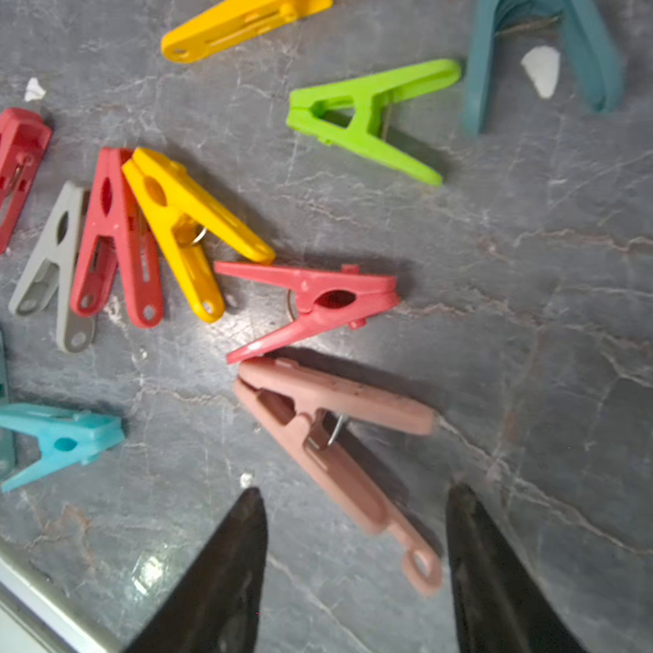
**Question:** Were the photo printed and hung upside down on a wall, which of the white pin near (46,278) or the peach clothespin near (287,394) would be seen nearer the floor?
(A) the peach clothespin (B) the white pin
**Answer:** B

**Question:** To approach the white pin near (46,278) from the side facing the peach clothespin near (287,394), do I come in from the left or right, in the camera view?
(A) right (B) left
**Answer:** A

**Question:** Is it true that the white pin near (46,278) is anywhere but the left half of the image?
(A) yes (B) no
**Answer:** B

